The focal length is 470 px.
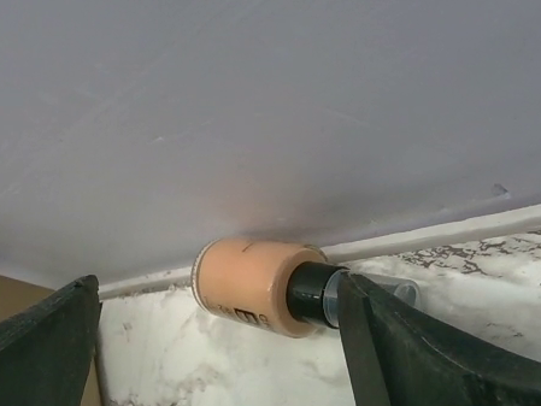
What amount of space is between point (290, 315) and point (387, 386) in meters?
0.068

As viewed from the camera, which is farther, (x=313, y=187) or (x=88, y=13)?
(x=313, y=187)

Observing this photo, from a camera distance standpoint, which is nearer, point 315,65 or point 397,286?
point 315,65

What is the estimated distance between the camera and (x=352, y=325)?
135 millimetres

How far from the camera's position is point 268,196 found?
183mm

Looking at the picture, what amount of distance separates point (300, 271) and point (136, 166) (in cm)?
7.1

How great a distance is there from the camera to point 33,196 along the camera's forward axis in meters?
0.205

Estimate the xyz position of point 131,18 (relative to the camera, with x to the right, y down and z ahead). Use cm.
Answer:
(-3.0, -3.9, 10.1)

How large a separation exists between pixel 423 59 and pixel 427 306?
9.0cm

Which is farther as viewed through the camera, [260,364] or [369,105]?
[260,364]

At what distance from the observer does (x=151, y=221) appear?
22.6 cm

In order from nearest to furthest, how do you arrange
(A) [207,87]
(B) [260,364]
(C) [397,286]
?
(A) [207,87] < (C) [397,286] < (B) [260,364]

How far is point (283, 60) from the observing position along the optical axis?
0.364ft

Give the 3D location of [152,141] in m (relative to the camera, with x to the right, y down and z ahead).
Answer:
(-0.039, -0.020, 0.153)

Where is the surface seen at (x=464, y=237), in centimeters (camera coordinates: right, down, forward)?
(6.5, 1.2, 16.2)

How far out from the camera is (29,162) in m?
0.172

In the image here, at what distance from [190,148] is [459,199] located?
3.57 inches

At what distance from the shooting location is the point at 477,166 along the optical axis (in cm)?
14.4

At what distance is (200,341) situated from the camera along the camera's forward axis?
252mm

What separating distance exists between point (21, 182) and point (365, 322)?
15.2 cm

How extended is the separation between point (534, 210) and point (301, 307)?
0.259 feet

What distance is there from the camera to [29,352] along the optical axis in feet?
0.309

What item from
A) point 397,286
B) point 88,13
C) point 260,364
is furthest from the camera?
point 260,364
